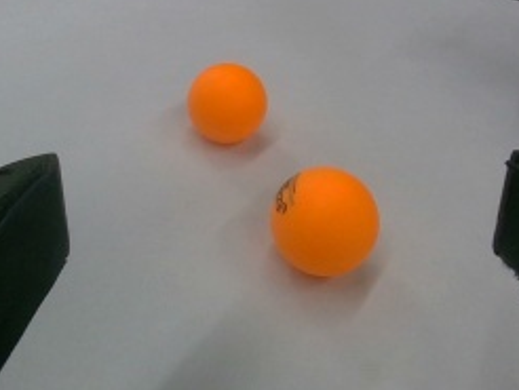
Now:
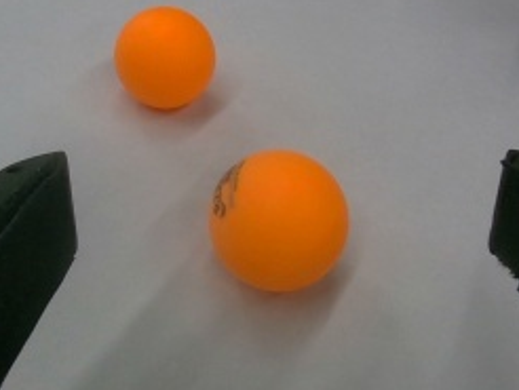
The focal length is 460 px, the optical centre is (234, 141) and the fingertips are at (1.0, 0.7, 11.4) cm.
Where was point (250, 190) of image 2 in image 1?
[305, 193]
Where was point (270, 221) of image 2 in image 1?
[321, 214]
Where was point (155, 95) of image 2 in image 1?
[219, 132]
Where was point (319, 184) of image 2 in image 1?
[358, 192]
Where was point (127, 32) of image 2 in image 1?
[199, 81]
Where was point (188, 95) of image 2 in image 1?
[246, 132]
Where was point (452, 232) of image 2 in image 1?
[465, 245]
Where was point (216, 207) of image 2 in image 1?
[278, 206]
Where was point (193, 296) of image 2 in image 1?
[254, 282]
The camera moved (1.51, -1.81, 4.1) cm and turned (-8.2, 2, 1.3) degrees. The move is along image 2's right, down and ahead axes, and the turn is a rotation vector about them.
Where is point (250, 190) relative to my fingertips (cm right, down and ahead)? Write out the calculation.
In image 1: (305, 193)
Lens distortion: small
Corrected for the turn = (305, 193) rotated by (8.2, -2, -1.3) degrees = (289, 125)
Disparity in y = 125 − 190 = -65 px
Pixels from centre = 125 − 141 = -16 px
Depth = (focal length × move down − pixels from centre × move ahead) ÷ disparity = (460 × (-1.81) − (-16) × 4.1) ÷ (-65) = (-832.6 − (-65.6)) ÷ (-65) = -767 ÷ (-65) = 11.8 cm
Right of the camera = (x − centre x) × depth ÷ focal length = (250 − 234) × 11.8 ÷ 460 = 0.4 cm
Down from the camera = (y − centre y) × depth ÷ focal length = (190 − 141) × 11.8 ÷ 460 = 1.3 cm
Offset = (right, down, depth) − fingertips = (0.4, 1.3, 11.8) − (1.0, 0.7, 11.4) = (-0.6, 0.6, 0.4) cm
Between the fingers? yes
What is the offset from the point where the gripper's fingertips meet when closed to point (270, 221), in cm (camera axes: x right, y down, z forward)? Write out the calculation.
In image 1: (321, 214)
Lens distortion: small
Corrected for the turn = (321, 214) rotated by (8.2, -2, -1.3) degrees = (304, 146)
Disparity in y = 146 − 221 = -75 px
Pixels from centre = 146 − 141 = 5 px
Depth = (focal length × move down − pixels from centre × move ahead) ÷ disparity = (460 × (-1.81) − 5 × 4.1) ÷ (-75) = (-832.6 − 20.5) ÷ (-75) = -853.1 ÷ (-75) = 11.4 cm
Right of the camera = (x − centre x) × depth ÷ focal length = (270 − 234) × 11.4 ÷ 460 = 0.9 cm
Down from the camera = (y − centre y) × depth ÷ focal length = (221 − 141) × 11.4 ÷ 460 = 2.0 cm
Offset = (right, down, depth) − fingertips = (0.9, 2.0, 11.4) − (1.0, 0.7, 11.4) = (-0.1, 1.3, 0.0) cm
Between the fingers? maybe
